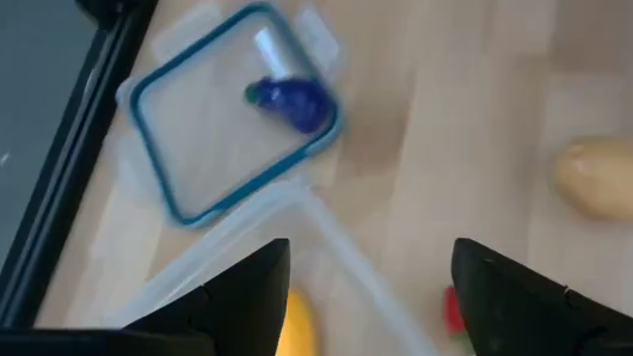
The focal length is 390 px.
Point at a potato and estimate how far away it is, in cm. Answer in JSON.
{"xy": [604, 179], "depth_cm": 21.5}
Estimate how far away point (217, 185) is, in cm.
31.8
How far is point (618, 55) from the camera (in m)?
0.262
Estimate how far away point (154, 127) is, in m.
0.351
